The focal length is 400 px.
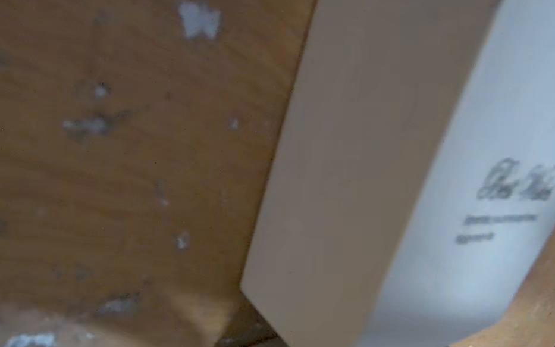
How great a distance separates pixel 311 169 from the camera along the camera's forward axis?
0.081 meters

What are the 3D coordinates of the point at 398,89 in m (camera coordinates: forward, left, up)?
(0.068, -0.019, 0.012)

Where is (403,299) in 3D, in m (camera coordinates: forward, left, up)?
(0.075, -0.024, -0.022)

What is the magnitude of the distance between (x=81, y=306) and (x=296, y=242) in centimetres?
4.5

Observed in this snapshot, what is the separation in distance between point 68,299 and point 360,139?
0.061m

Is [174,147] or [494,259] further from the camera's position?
[494,259]

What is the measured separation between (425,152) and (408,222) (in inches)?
0.42

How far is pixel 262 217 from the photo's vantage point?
0.092 metres

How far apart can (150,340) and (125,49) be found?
6.0cm

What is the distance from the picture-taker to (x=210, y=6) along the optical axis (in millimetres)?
69

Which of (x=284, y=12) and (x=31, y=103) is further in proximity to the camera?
(x=284, y=12)

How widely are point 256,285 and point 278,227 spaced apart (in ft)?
0.051

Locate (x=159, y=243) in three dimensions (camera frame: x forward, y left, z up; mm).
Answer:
(80, 24, -14)

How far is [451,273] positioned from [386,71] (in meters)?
0.042

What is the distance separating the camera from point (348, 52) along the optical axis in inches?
2.99

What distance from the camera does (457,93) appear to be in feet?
0.201

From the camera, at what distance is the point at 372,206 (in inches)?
2.75

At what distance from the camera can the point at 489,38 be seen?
2.34 inches

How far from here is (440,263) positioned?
78mm

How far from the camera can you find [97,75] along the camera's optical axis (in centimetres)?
6.2

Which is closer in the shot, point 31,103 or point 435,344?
point 31,103
